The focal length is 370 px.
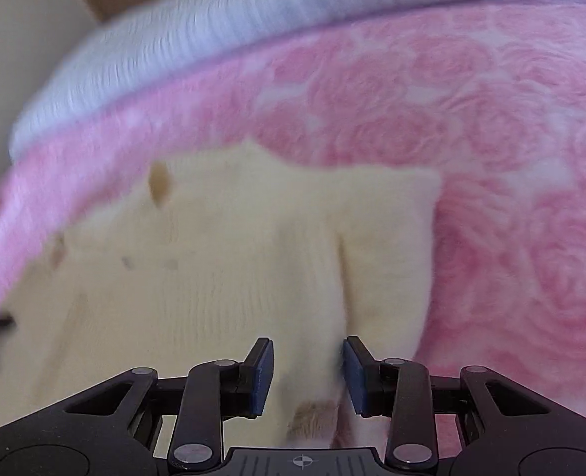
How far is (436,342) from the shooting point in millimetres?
183

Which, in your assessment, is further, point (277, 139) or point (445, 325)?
point (277, 139)

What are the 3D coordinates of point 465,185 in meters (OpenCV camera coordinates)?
(0.125, -0.039, 0.249)

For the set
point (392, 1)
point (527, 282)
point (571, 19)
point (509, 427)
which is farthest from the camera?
point (392, 1)

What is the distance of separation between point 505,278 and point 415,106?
0.205 meters

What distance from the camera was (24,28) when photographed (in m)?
1.487

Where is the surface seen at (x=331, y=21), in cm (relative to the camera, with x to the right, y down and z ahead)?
(5.8, -34.6, 51.9)

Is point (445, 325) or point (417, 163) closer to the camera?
point (445, 325)

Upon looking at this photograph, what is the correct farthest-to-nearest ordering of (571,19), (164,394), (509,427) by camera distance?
1. (571,19)
2. (164,394)
3. (509,427)

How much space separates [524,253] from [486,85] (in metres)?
0.204

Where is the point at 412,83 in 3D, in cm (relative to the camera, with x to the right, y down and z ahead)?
(12.5, -16.5, 35.7)

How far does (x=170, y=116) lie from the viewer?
0.556 metres

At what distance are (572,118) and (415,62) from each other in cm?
19.5

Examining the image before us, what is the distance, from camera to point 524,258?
19.4 cm

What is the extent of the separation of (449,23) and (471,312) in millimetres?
412

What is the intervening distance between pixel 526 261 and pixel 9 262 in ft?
2.421

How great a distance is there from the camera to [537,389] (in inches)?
5.70

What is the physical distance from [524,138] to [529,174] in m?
0.043

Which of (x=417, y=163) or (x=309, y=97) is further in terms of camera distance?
(x=309, y=97)

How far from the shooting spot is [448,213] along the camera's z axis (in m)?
0.240

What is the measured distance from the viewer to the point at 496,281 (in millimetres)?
193

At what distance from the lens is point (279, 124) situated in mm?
406

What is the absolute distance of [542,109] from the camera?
262 millimetres
